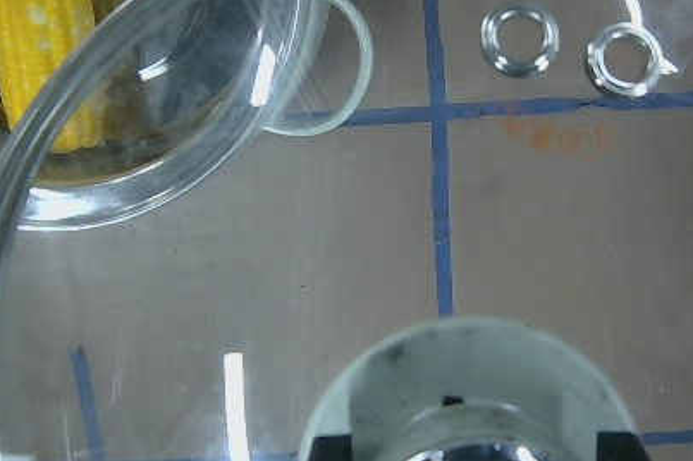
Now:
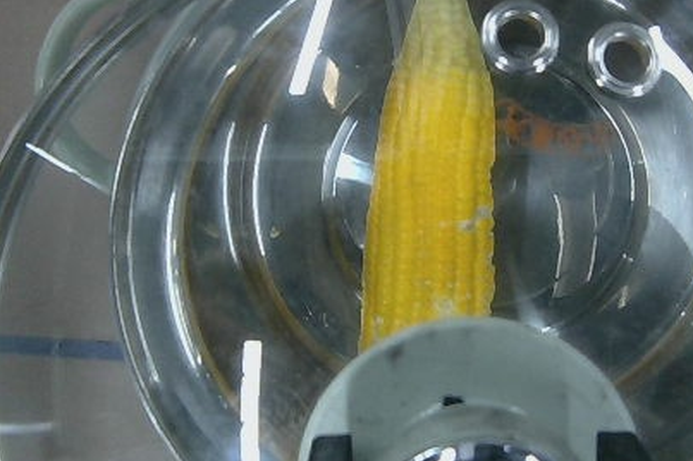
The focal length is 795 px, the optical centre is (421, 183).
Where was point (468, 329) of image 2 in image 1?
moved
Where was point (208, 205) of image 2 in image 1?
out of view
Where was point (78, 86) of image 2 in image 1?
out of view
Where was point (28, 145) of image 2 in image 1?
out of view
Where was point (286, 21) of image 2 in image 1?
out of view
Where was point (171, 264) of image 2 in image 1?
out of view
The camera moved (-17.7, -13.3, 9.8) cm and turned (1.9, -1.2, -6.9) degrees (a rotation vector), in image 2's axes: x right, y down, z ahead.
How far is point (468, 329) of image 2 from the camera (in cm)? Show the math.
In image 1: it moved, so can't triangulate
Depth by eye ≈ 15.3 cm
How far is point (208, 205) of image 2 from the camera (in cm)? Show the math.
In image 1: out of view, so can't triangulate
Depth by eye ≈ 23.6 cm
